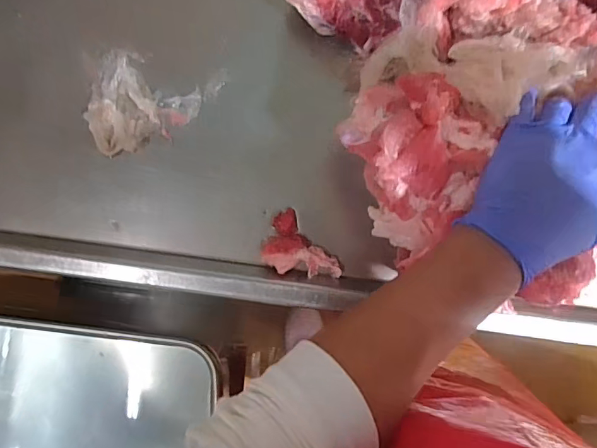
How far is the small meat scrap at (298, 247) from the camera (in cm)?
52.5
